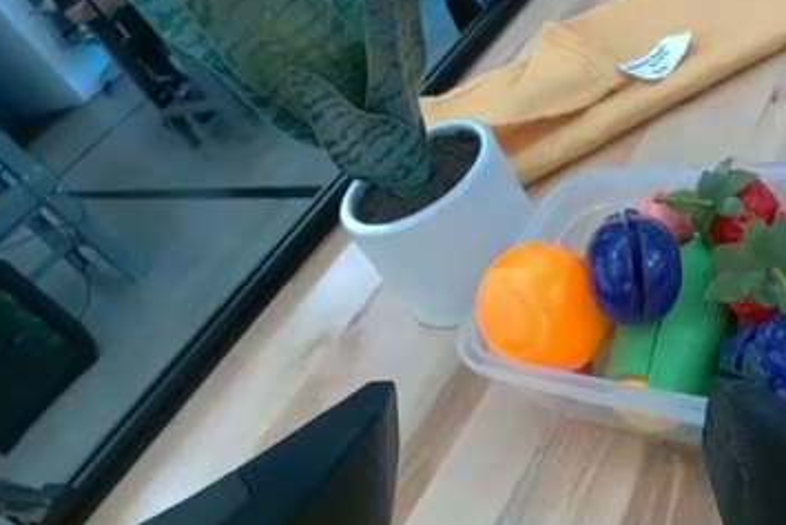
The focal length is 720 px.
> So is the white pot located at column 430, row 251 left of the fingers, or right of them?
Left.
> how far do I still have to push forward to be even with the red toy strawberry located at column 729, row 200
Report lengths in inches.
6.7 inches from the fingertips.
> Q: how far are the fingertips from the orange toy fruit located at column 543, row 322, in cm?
My estimate: 16.7 centimeters.
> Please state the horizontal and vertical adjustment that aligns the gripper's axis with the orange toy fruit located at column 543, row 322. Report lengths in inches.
Go 0.6 inches right and 2.1 inches down.
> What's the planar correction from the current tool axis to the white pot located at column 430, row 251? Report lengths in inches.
Shift 1.4 inches left and 2.1 inches down.
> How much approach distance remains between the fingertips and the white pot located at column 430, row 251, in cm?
25.4 centimeters forward.
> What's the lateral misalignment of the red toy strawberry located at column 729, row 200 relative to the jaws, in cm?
I'd say 8.4 centimeters right.
